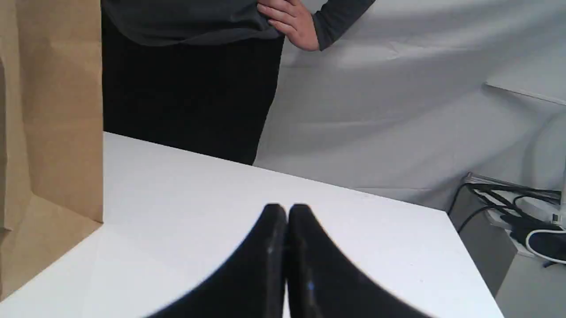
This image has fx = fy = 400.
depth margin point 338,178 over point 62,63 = 62.5cm
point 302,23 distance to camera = 72.8cm
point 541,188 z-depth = 106.1cm
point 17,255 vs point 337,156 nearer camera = Point 17,255
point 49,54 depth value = 36.3cm
